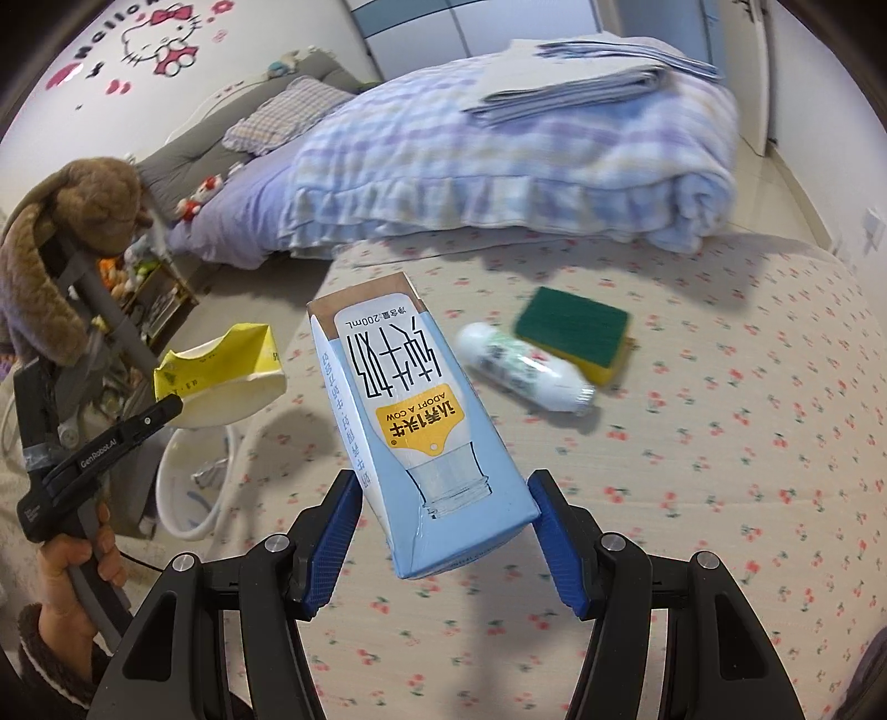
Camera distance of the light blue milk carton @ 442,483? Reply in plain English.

Measured from the camera, the light blue milk carton @ 442,483 is 10.0 centimeters away.

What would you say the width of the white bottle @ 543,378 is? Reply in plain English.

The white bottle @ 543,378 is approximately 3.7 centimeters in width.

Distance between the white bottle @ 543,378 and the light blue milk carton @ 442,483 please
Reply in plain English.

The 3D distance between the white bottle @ 543,378 and the light blue milk carton @ 442,483 comes to 15.4 centimeters.

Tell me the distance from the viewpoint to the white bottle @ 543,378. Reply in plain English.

The camera sees the white bottle @ 543,378 at a depth of 23.2 centimeters.

